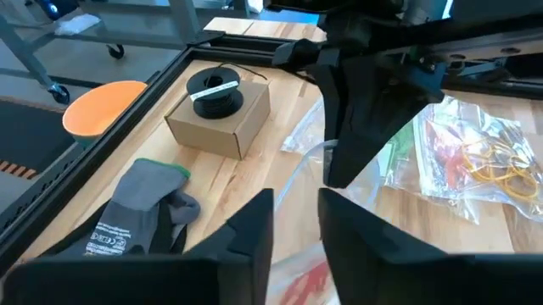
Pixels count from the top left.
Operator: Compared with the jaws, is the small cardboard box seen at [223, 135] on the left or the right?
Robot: Left!
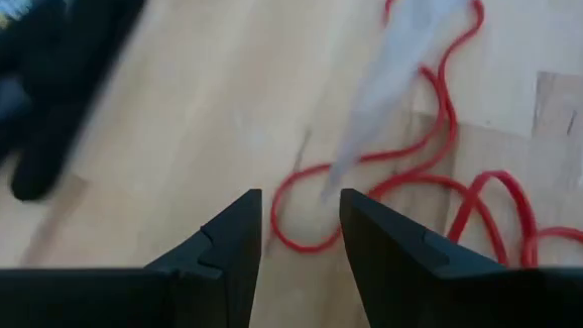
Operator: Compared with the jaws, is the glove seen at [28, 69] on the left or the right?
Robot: Left!
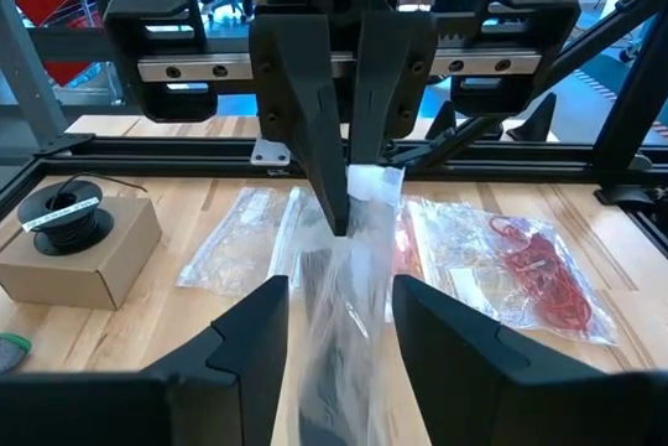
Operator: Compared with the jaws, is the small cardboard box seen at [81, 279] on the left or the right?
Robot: Left!
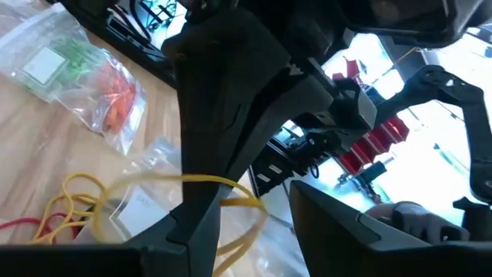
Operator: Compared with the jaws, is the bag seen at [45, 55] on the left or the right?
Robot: Left!
